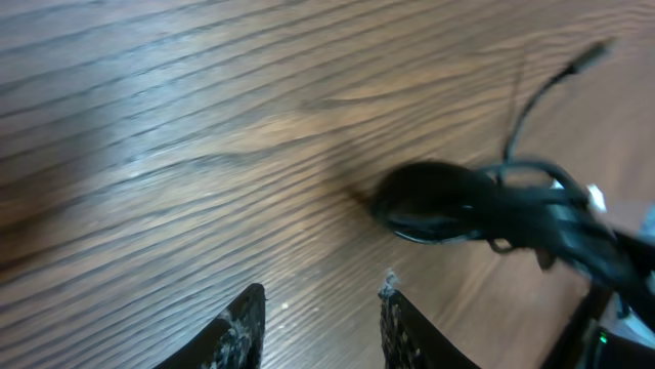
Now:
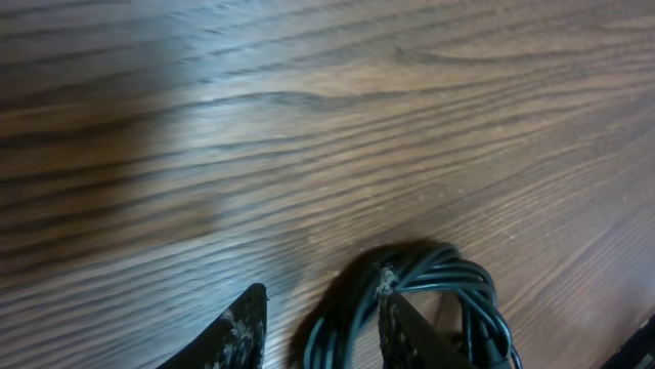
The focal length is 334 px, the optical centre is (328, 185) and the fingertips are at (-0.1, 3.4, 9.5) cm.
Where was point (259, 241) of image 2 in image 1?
[205, 290]
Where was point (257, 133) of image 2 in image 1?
[186, 196]
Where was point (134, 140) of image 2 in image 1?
[70, 223]
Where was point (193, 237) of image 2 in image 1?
[139, 299]
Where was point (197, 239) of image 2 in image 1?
[142, 300]
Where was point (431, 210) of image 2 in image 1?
[363, 231]
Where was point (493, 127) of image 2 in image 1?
[404, 149]
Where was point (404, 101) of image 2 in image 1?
[317, 143]
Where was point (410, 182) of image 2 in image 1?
[339, 211]
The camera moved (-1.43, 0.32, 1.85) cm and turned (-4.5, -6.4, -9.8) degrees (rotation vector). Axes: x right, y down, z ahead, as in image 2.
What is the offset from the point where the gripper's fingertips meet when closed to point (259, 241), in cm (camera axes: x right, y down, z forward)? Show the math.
Match in image 1: (205, 290)
Lens distortion: small
Corrected for the turn = (205, 290) rotated by (4.5, 6.4, 9.8) degrees = (235, 241)
Parallax in x = 235 − 259 = -24 px
Pixels from centre = 235 − 328 = -93 px
Depth = (focal length × move right − pixels from centre × move ahead) / parallax = (334 × (-1.43) − (-93) × 1.85) / (-24) = (-477.62 − (-172.05)) / (-24) = -305.57 / (-24) = 12.7 cm
Right of the camera = (x − centre x) × depth / focal length = (259 − 328) × 12.7 / 334 = -2.6 cm
Down from the camera = (y − centre y) × depth / focal length = (241 − 185) × 12.7 / 334 = 2.1 cm
From the fingertips = (right, down, depth) − fingertips = (-2.6, 2.1, 12.7) − (-0.1, 3.4, 9.5) = (-2.5, -1.3, 3.2) cm
Between the fingers? no
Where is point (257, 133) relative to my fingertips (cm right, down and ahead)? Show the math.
Match in image 1: (186, 196)
Lens distortion: small
Corrected for the turn = (186, 196) rotated by (4.5, 6.4, 9.8) degrees = (230, 150)
Parallax in x = 230 − 257 = -27 px
Pixels from centre = 230 − 328 = -98 px
Depth = (focal length × move right − pixels from centre × move ahead) / parallax = (334 × (-1.43) − (-98) × 1.85) / (-27) = (-477.62 − (-181.3)) / (-27) = -296.32 / (-27) = 11.0 cm
Right of the camera = (x − centre x) × depth / focal length = (257 − 328) × 11.0 / 334 = -2.3 cm
Down from the camera = (y − centre y) × depth / focal length = (133 − 185) × 11.0 / 334 = -1.7 cm
From the fingertips = (right, down, depth) − fingertips = (-2.3, -1.7, 11.0) − (-0.1, 3.4, 9.5) = (-2.2, -5.1, 1.5) cm
Between the fingers? no
